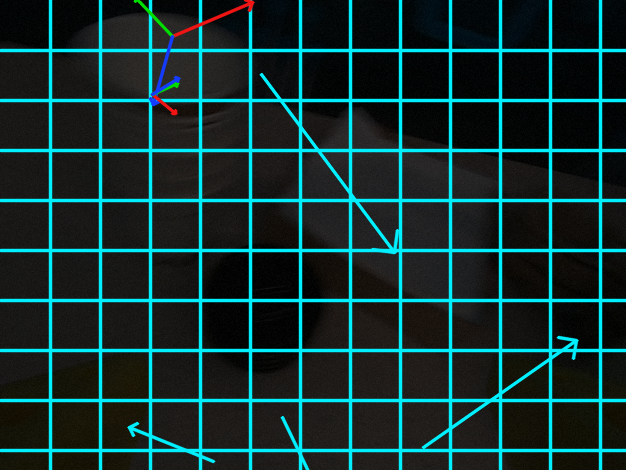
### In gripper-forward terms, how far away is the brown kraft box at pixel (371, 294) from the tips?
~203 millimeters

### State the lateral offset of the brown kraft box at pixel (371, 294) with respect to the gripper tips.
46 millimeters right

